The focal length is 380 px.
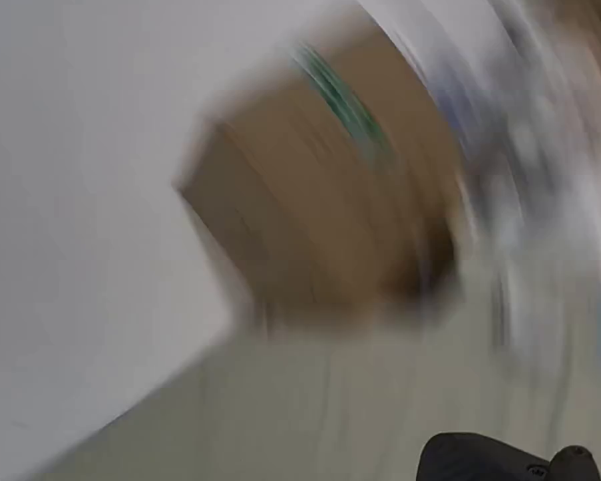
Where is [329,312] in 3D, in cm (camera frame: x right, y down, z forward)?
(6.6, 15.7, 83.2)

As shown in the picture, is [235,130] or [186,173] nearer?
[235,130]

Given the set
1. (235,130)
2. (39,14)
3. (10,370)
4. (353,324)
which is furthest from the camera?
(39,14)

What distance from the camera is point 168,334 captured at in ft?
3.832

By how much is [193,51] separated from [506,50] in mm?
2026

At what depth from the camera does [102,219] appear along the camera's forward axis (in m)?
1.112

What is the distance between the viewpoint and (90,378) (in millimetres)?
1035

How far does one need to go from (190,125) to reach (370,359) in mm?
1005

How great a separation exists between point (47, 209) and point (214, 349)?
738 mm

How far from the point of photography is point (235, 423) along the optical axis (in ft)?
2.276

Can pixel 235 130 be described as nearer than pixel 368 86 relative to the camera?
Yes

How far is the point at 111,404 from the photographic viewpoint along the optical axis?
1.053 meters

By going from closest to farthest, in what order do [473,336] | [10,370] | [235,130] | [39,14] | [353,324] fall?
[473,336], [235,130], [353,324], [10,370], [39,14]

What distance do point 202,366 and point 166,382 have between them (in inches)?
6.09

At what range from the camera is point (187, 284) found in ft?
3.988

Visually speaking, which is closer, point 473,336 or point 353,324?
point 473,336

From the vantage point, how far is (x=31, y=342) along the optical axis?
963 mm

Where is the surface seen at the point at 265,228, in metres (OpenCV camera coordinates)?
(-0.077, -0.027, 0.851)

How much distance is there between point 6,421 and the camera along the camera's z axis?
2.893 ft

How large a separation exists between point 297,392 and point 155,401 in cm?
57.4

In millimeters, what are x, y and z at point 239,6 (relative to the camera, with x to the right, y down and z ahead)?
(-199, -985, 1389)

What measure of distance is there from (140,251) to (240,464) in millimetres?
818

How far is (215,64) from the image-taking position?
1.326 meters
